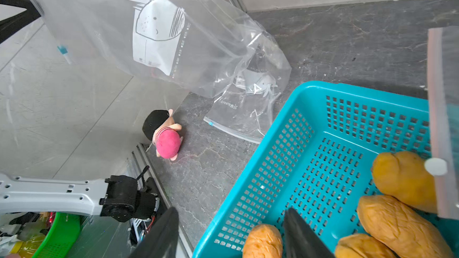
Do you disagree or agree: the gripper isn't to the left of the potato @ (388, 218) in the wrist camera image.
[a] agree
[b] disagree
b
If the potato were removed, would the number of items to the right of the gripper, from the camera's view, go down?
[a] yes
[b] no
a
